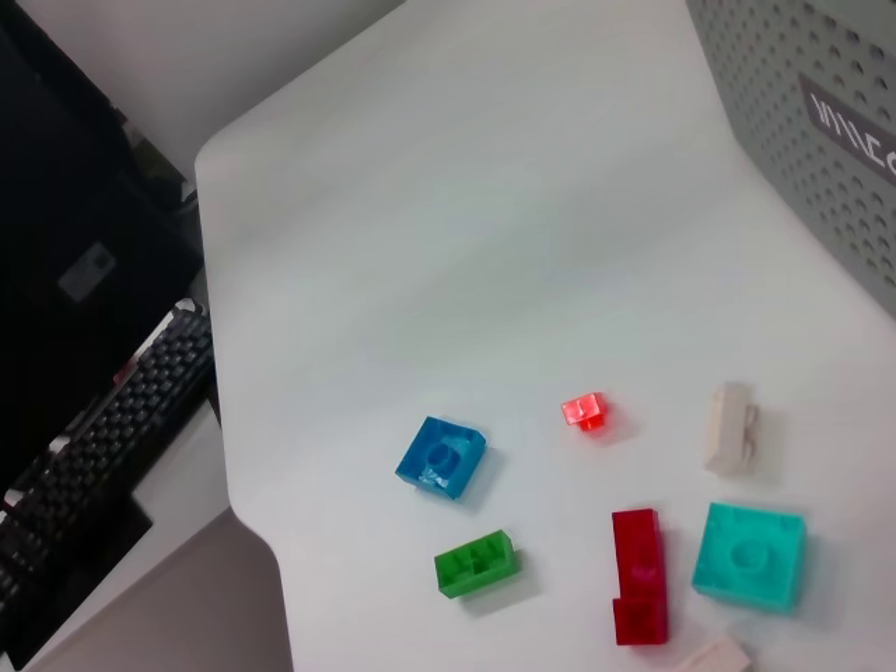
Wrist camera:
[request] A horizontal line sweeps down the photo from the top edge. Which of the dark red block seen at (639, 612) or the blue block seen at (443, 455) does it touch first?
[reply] The blue block.
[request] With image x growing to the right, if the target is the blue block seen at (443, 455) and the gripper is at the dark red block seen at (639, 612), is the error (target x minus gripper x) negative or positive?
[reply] Negative.
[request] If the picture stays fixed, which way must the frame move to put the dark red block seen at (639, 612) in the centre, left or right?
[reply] Right.
